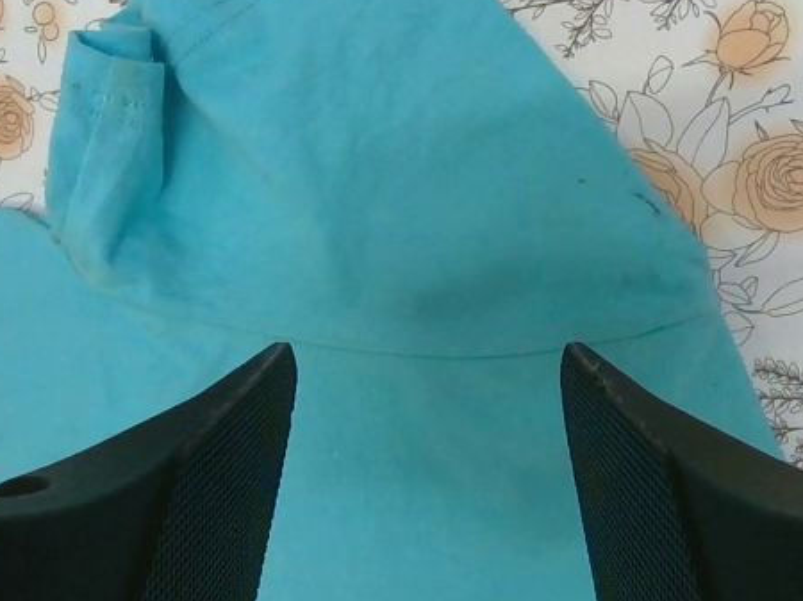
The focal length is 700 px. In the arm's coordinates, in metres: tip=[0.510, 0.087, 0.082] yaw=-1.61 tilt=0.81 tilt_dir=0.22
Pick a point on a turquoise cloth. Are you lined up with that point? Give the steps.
Turquoise cloth: pixel (318, 152)
Going straight down, the gripper lands at: (486, 310)
Error right in the image ≈ -0.052 m
Error up in the image ≈ 0.048 m
Image right, in the arm's axes = (cos(yaw), sin(yaw)) = (cos(-1.61), sin(-1.61)) = (-0.039, -0.999)
Image up, in the arm's axes = (-sin(yaw), cos(yaw)) = (0.999, -0.039)
Move = error right · image right + error up · image up = -0.052 · (-0.039, -0.999) + 0.048 · (0.999, -0.039) = (0.050, 0.050) m
Target = tip + move = (0.510, 0.087) + (0.050, 0.050) = (0.560, 0.137) m
Distance to move = √(0.050² + 0.050²) = 0.071 m
Lined up (within 0.02 m)? 0.071 ≥ 0.02, so no
